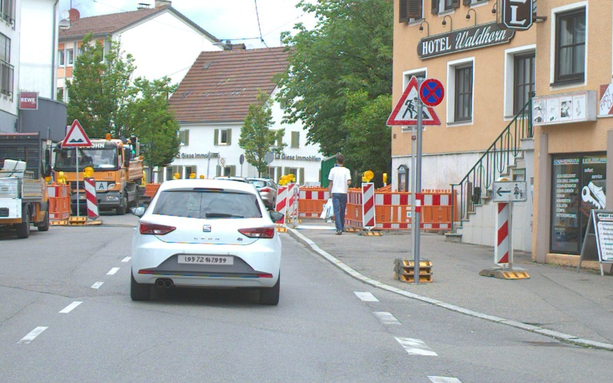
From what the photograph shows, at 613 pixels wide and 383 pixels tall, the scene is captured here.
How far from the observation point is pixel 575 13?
27.0 m

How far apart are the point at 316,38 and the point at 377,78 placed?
111 inches

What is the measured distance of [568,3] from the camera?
2723cm

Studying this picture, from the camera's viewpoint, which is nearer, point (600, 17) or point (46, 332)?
point (46, 332)

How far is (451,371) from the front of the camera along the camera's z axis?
1251 cm

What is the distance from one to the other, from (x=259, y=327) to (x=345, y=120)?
3624 centimetres

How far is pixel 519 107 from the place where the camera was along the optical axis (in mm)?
35434

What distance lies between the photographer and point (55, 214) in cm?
3565

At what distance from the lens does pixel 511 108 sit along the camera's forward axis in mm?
35861

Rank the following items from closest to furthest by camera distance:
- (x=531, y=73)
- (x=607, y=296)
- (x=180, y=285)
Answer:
(x=180, y=285), (x=607, y=296), (x=531, y=73)

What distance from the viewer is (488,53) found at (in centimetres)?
3707

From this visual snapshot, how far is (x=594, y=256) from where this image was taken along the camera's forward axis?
24.6 metres

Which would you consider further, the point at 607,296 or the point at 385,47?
the point at 385,47

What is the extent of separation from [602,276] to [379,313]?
7581 millimetres

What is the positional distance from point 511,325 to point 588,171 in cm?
1081

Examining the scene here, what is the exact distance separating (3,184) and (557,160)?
13069 millimetres

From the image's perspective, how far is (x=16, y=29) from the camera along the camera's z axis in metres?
57.5

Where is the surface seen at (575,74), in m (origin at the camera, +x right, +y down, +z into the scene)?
(4.73, -2.05, 27.18)

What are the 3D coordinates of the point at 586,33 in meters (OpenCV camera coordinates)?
(4.92, -2.76, 27.19)

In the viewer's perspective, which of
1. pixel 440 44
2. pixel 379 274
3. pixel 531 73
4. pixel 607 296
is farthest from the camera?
pixel 440 44

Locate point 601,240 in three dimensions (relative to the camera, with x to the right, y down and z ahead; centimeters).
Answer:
(472, 79, 2473)

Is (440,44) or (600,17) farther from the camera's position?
(440,44)

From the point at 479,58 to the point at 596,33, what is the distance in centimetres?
1048
